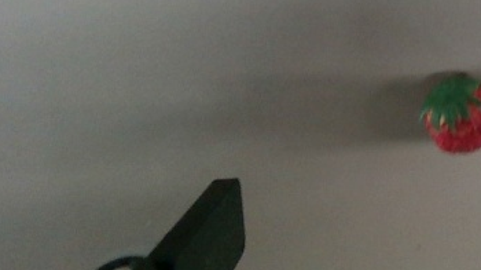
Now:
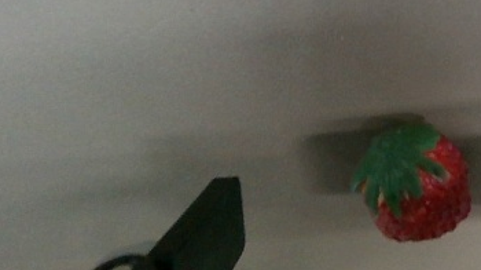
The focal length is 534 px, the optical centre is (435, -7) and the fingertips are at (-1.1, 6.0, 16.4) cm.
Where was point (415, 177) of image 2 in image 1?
[465, 107]
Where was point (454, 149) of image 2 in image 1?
out of view
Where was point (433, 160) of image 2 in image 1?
[476, 98]
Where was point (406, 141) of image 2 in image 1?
[458, 85]
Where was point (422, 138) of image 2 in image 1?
[468, 84]
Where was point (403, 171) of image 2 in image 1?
[457, 104]
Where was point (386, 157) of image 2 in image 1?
[445, 95]
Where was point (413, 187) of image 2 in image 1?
[464, 114]
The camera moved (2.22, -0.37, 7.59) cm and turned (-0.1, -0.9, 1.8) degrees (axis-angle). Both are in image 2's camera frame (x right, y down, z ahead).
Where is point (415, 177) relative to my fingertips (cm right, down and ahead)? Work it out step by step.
In image 1: (465, 107)
Lens distortion: small
Without the rotation = (465, 107) rotated by (0.1, 0.9, -1.8) degrees = (477, 105)
Shift in y = 105 - 177 = -72 px
Pixels from centre = 105 - (-7) = 112 px
Depth = (focal length × move down - pixels from centre × move ahead) / shift = (534 × (-0.37) - 112 × 7.59) / (-72) = (-197.58 - 850.08) / (-72) = -1047.66 / (-72) = 14.6 cm
Right of the camera = (x - centre x) × depth / focal length = (415 - 435) × 14.6 / 534 = -0.5 cm
Down from the camera = (y - centre y) × depth / focal length = (177 - (-7)) × 14.6 / 534 = 5.0 cm
From the fingertips = (right, down, depth) - fingertips = (-0.5, 5.0, 14.6) - (-1.1, 6.0, 16.4) = (0.6, -1.0, -1.8) cm
Between the fingers? maybe
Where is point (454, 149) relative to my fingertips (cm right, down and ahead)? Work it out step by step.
In image 1: out of view, so can't triangulate
Estimated depth ≈ 15.5 cm
Right of the camera = (x - centre x) × depth / focal length = (454 - 435) × 15.5 / 534 = 0.6 cm
Down from the camera = (y - centre y) × depth / focal length = (149 - (-7)) × 15.5 / 534 = 4.5 cm
From the fingertips = (right, down, depth) - fingertips = (0.6, 4.5, 15.5) - (-1.1, 6.0, 16.4) = (1.7, -1.5, -0.9) cm
Between the fingers? maybe
